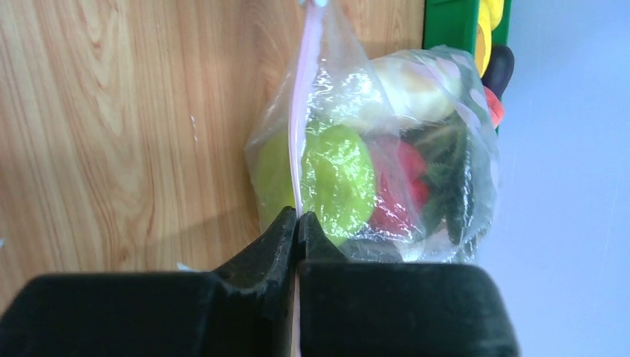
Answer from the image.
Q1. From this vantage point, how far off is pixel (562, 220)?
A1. 57.8 centimetres.

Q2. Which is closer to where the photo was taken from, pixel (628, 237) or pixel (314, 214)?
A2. Pixel (314, 214).

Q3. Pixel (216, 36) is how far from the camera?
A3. 16.5 centimetres.

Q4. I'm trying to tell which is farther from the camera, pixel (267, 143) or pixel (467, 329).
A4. Pixel (267, 143).

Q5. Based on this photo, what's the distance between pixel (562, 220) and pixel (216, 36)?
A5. 67.3 centimetres.

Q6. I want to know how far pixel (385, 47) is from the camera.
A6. 31.9 centimetres.

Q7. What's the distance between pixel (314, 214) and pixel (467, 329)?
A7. 10.8 centimetres.

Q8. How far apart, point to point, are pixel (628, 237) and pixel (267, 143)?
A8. 67.3 centimetres.

